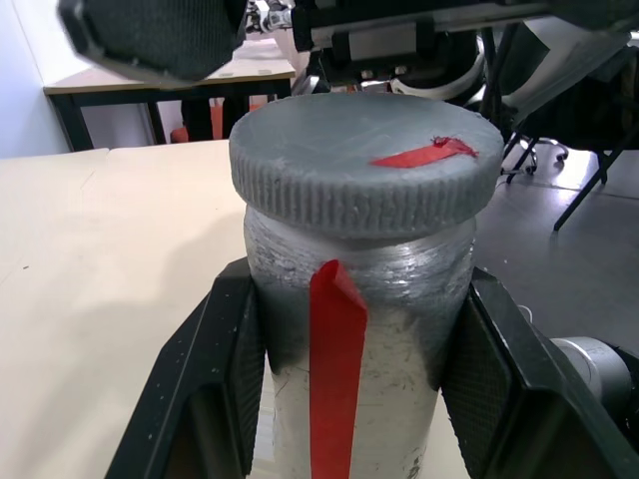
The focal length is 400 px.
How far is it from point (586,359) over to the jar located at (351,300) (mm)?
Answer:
377 millimetres
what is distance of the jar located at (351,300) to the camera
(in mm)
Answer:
62 millimetres
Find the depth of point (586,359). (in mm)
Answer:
343 millimetres
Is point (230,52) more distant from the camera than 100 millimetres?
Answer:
nope
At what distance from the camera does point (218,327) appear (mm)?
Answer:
65 millimetres
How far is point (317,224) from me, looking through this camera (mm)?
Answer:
58 millimetres
